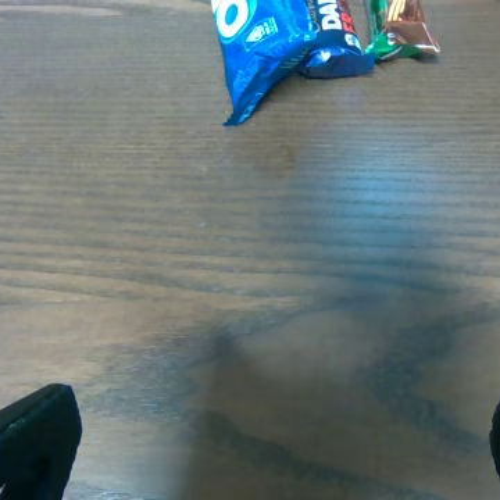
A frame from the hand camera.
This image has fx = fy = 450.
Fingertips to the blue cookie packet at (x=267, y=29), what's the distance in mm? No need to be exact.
165
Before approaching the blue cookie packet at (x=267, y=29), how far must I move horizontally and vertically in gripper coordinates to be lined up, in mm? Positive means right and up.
[-6, 73]
